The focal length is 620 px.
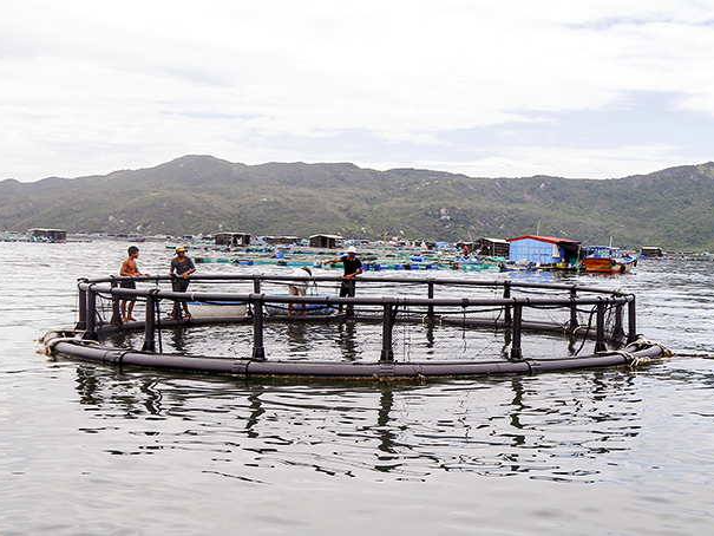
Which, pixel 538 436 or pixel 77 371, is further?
pixel 77 371

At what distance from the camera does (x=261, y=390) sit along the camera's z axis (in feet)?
33.6

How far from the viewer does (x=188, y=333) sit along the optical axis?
16.1 meters

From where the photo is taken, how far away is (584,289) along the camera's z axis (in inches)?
594

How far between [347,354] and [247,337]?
3.25 meters

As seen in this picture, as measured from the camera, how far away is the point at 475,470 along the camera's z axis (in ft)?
22.8

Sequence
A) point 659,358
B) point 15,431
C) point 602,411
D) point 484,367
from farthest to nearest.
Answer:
point 659,358
point 484,367
point 602,411
point 15,431

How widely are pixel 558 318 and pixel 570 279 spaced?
57.7 m

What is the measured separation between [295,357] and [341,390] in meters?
2.87

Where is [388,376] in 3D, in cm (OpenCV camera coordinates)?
(55, 186, 1066)

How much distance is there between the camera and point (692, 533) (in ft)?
18.4

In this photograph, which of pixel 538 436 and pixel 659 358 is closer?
pixel 538 436

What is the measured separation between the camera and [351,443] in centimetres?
780

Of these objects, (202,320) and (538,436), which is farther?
(202,320)

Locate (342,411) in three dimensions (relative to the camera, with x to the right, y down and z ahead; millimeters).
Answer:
(-209, 2117, 9133)

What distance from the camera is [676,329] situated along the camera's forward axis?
22.6 m

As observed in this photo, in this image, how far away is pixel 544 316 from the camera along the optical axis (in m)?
17.8

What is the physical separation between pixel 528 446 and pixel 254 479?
348 cm

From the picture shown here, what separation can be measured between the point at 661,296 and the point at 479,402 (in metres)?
37.6

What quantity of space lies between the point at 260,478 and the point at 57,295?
29644 millimetres

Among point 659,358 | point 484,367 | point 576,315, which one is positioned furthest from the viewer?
point 576,315

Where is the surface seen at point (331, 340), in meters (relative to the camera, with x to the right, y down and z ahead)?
(-0.65, 1.81, 15.41)

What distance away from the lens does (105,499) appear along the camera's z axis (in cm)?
595
